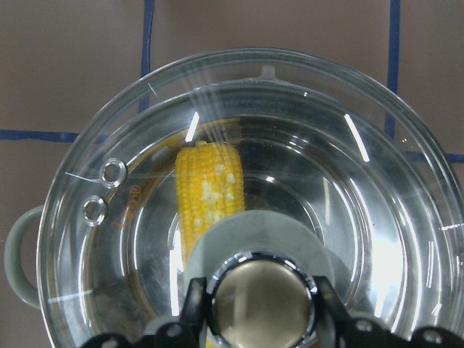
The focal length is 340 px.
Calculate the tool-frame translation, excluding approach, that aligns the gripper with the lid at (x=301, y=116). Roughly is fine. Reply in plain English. Aligning the claw with the lid at (x=301, y=116) in gripper coordinates takes 3 centimetres right and 9 centimetres up.
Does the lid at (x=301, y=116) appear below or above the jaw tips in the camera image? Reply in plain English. The lid at (x=301, y=116) appears above the jaw tips in the camera image.
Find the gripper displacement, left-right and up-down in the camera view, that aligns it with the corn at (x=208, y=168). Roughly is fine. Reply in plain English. Relative to where the gripper currently aims, the corn at (x=208, y=168) lies 3 centimetres left and 5 centimetres up.
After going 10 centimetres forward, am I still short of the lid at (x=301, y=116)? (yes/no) No.
